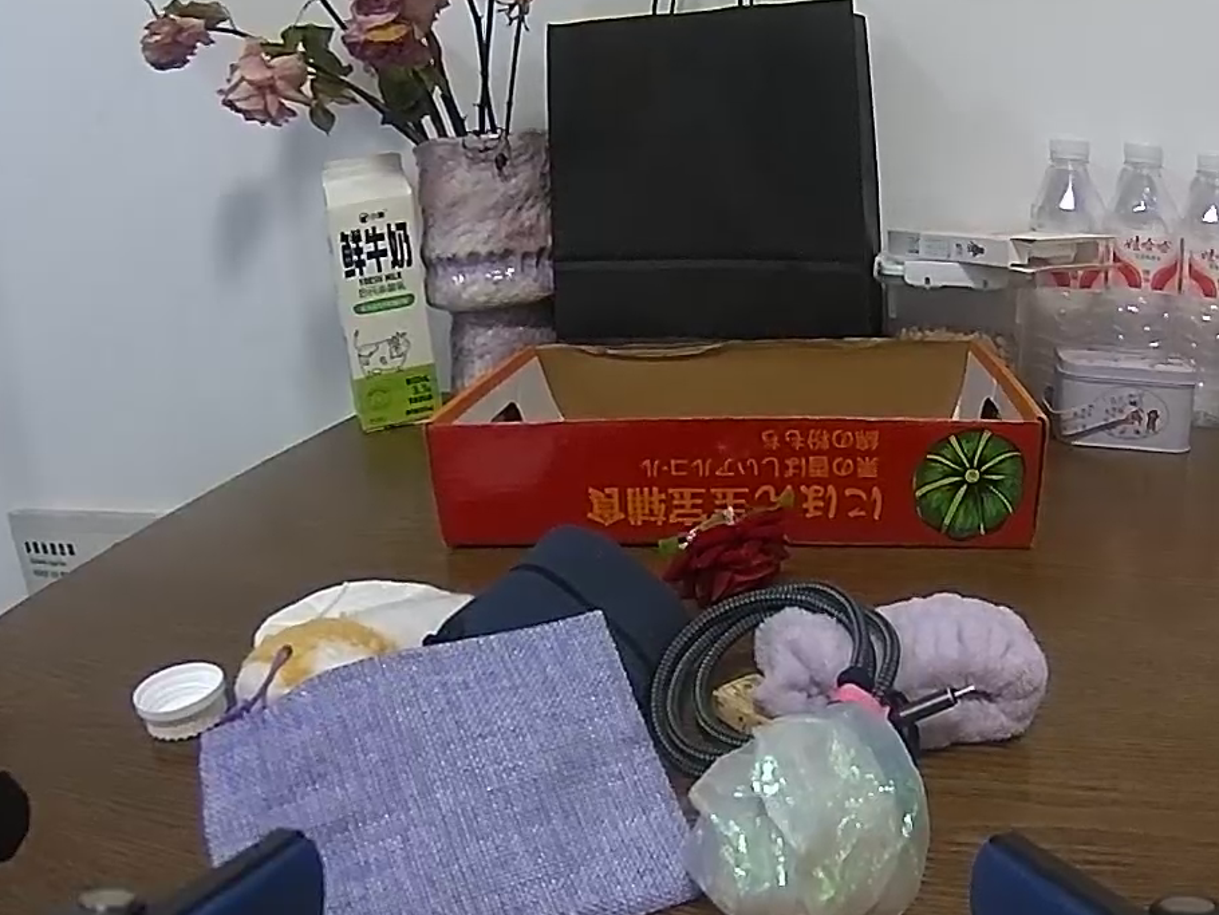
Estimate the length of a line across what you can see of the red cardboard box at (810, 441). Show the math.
Physical size ~ 32.5 cm
Opposite edges: (426, 440), (1044, 443)
Size in pixels = sqrt((1044 - 426)**2 + (443 - 440)**2) = 618 px
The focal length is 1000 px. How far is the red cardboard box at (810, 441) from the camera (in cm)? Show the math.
Distance = focal length * physical size / size in pixels = 1000 * 32.5 / 618 = 52.6 cm
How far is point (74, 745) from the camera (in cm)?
38.3
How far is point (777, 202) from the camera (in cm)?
69.4
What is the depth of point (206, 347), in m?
1.043
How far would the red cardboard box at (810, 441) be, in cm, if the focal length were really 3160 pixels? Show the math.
Distance = focal length * physical size / size in pixels = 3160 * 32.5 / 618 = 166.2 cm
